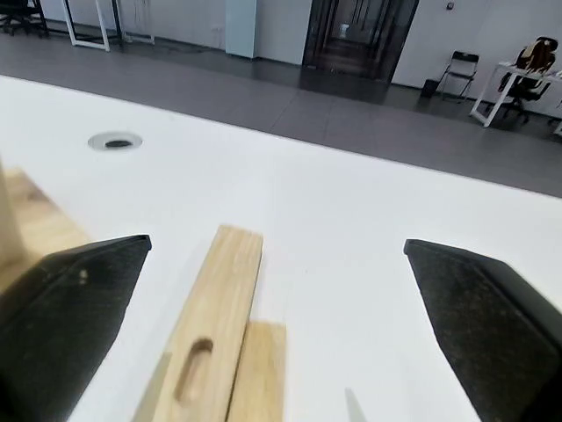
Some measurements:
Q: Which one's further back, the loose legs at (x=216, y=308) or the surface at (x=75, y=161)?
A: Comparing how far the loose legs at (x=216, y=308) and the surface at (x=75, y=161) are from the camera, the farther is the surface at (x=75, y=161).
Q: Using depth, how far is the surface at (x=75, y=161) from the loose legs at (x=216, y=308)?
A: The surface at (x=75, y=161) and the loose legs at (x=216, y=308) are 9.5 inches apart.
Q: Using depth, how far is the surface at (x=37, y=374) from the surface at (x=310, y=179)?
A: The 3D distance between the surface at (x=37, y=374) and the surface at (x=310, y=179) comes to 11.9 inches.
Q: Is the gap between the camera and the surface at (x=379, y=408) smaller than 3 inches? (yes/no)
A: no
Q: What depth would a depth sensor at the camera report for the surface at (x=80, y=298)?
A: The depth of the surface at (x=80, y=298) is 2.5 inches.
Q: How far away from the viewer does the surface at (x=199, y=378) sit?
A: Measured from the camera, the surface at (x=199, y=378) is 5.0 inches away.
Q: which one closer to camera, the surface at (x=310, y=179) or the surface at (x=37, y=374)?
A: For the surface at (x=310, y=179) versus the surface at (x=37, y=374), closer to the camera is the surface at (x=37, y=374).
Q: camera to the surface at (x=109, y=408) distance pls
A: The camera sees the surface at (x=109, y=408) at a depth of 4.7 inches.
